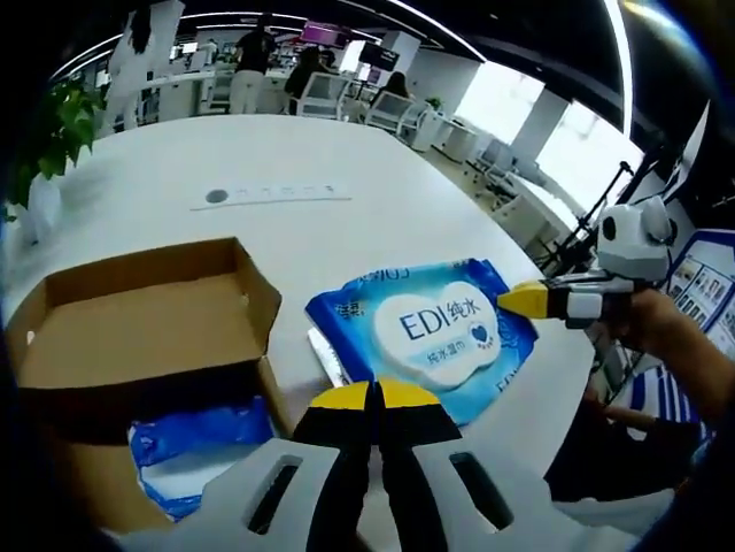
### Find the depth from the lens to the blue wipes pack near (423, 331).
14.9 centimeters

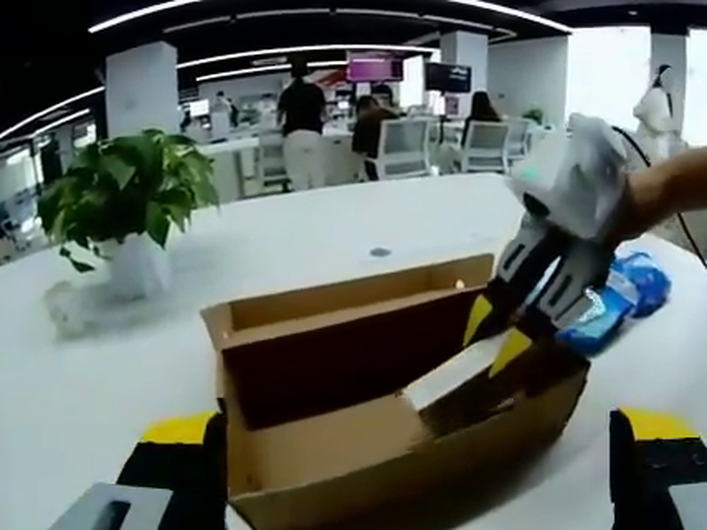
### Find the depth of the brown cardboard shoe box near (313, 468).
27.3 centimeters

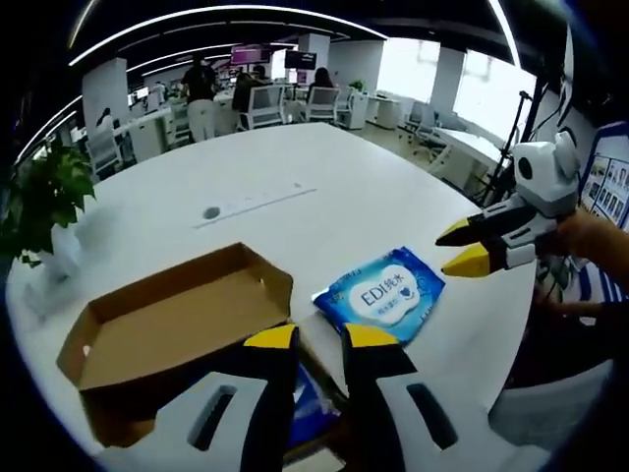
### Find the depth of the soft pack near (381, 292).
25.8 centimeters

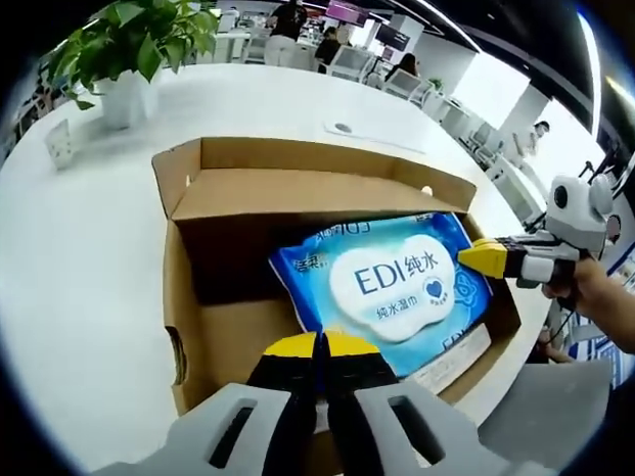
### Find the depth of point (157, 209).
20.2 centimeters

